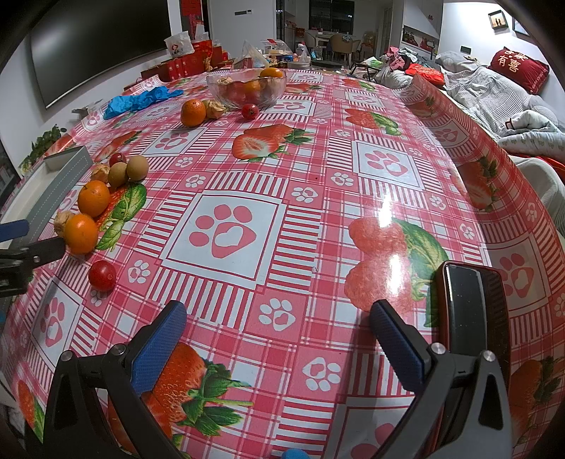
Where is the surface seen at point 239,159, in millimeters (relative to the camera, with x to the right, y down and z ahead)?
(-35, -77, 194)

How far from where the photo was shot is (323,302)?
11.6cm

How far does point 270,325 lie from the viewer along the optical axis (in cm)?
10.9

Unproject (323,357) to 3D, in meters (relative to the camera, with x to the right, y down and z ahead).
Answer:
(0.024, 0.059, 0.097)

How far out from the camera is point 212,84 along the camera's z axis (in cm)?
24.5

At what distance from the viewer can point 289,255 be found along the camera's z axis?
134mm

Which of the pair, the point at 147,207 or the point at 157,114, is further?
the point at 157,114

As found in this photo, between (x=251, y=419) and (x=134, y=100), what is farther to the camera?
(x=134, y=100)

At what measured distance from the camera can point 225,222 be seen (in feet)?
0.49

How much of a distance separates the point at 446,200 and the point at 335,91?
325 mm

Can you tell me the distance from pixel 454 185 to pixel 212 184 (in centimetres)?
25.8

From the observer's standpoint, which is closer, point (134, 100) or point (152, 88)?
point (134, 100)

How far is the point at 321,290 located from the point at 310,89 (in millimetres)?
396

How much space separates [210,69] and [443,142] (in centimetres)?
274.8

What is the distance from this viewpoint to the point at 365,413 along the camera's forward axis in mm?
77

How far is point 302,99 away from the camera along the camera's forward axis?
30.5 cm

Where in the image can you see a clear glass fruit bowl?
(246,88)

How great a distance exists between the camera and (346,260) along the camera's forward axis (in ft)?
0.43
